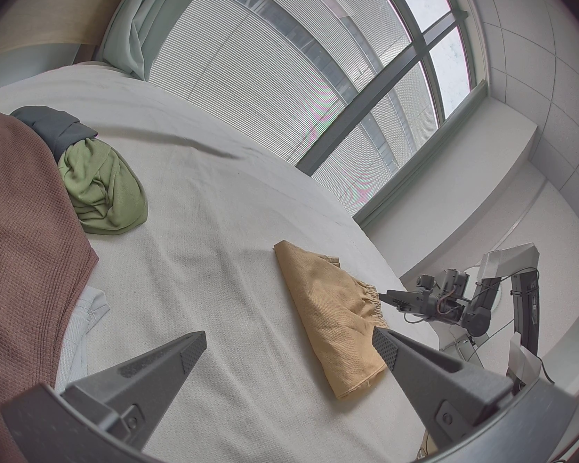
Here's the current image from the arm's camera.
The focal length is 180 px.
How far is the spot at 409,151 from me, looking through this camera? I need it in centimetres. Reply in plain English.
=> From where the picture was taken, the spot at 409,151 is about 167.7 cm away.
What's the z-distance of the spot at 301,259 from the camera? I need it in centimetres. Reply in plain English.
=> In this image, the depth of the spot at 301,259 is roughly 29.4 cm.
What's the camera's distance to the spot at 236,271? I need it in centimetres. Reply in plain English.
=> The range from the camera to the spot at 236,271 is 22.5 cm.
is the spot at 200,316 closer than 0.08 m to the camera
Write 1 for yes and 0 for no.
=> 0
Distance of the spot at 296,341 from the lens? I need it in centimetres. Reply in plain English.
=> In camera coordinates, the spot at 296,341 has a depth of 20.8 cm.
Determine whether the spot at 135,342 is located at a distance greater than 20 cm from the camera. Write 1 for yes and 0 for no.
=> 0
